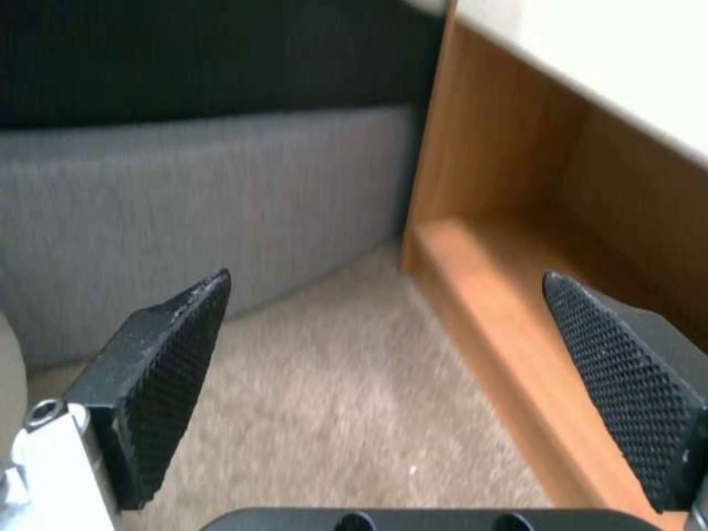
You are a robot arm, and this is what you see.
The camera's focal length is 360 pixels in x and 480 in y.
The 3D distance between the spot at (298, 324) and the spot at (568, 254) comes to 0.375 metres.
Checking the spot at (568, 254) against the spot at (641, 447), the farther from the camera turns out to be the spot at (568, 254).
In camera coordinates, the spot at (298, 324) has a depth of 0.458 metres.
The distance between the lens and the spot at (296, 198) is 0.400 metres.
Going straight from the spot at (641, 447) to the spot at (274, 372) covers 0.378 metres.
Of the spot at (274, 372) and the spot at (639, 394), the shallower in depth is the spot at (639, 394).
